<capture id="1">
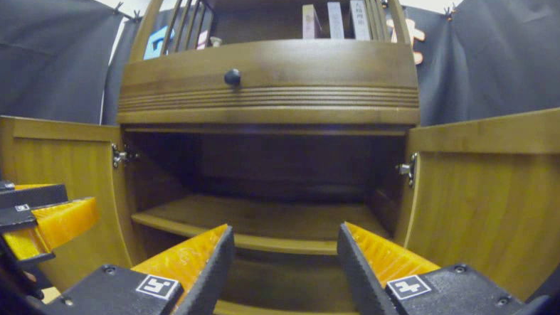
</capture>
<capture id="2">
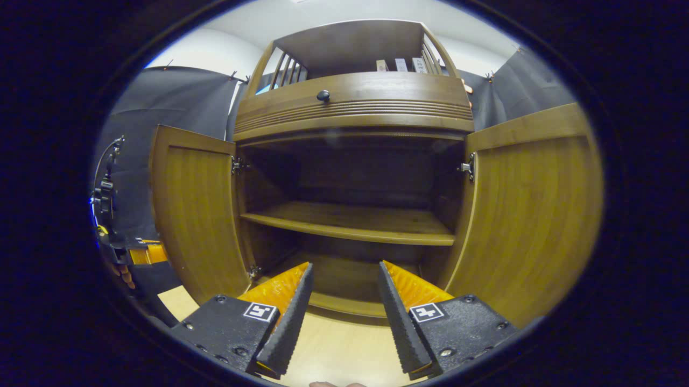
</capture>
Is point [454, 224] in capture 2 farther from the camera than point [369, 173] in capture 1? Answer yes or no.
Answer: no
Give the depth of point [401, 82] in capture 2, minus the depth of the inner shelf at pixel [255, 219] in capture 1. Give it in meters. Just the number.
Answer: -0.238
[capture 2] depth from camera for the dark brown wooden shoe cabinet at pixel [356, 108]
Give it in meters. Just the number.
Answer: 0.275
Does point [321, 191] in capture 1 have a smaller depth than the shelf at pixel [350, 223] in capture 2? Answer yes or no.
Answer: no
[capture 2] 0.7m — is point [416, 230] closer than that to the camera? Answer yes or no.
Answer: yes
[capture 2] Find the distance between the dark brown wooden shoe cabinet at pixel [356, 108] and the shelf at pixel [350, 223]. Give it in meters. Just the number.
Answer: 0.284
